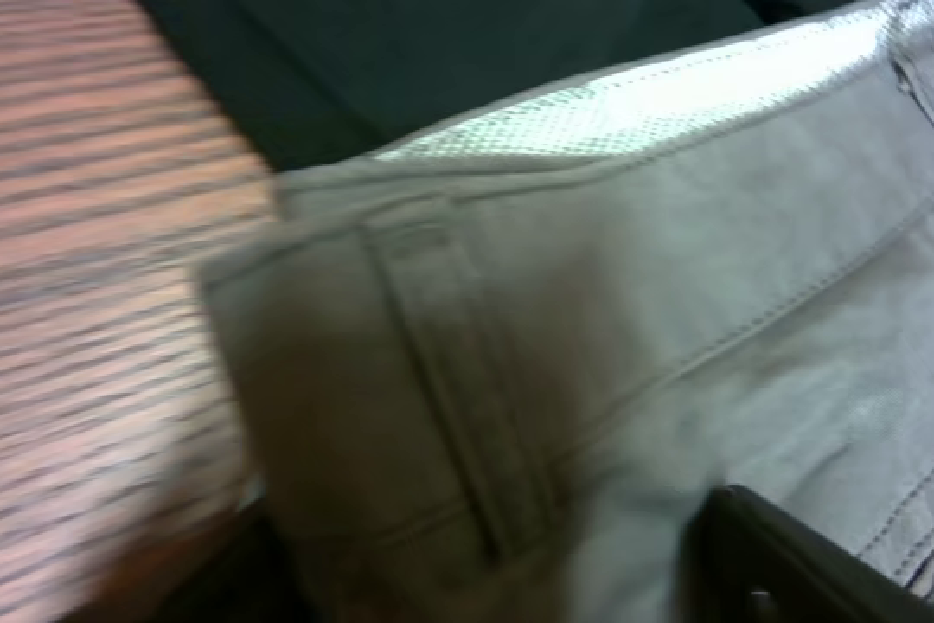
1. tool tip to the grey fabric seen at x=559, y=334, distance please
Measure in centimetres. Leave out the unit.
3.4
